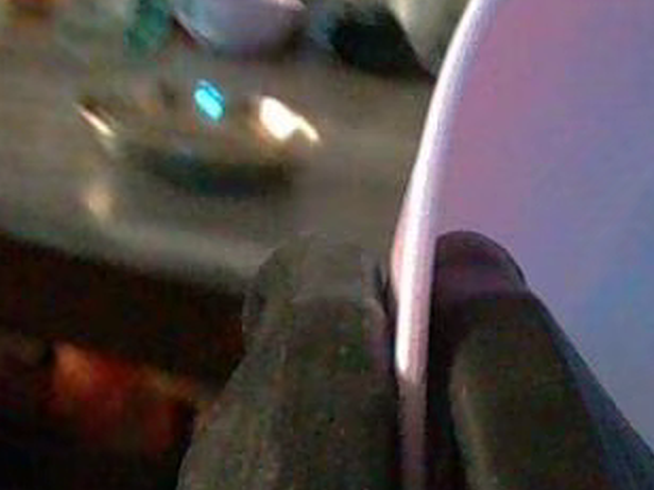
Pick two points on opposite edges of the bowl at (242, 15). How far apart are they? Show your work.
Real span: about 13.8 cm
Opposite edges: (177, 15), (304, 15)
Apparent span = 304 - 177 = 127 px
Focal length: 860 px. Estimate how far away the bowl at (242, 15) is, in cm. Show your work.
Distance = focal length * real span / apparent span = 860 * 13.8 / 127 = 93.4 cm
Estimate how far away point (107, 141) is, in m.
0.507
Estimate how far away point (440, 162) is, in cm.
8.0
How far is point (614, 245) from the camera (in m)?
0.131
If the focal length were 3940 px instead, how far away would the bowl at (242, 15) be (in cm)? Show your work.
Distance = focal length * real span / apparent span = 3940 * 13.8 / 127 = 428.1 cm
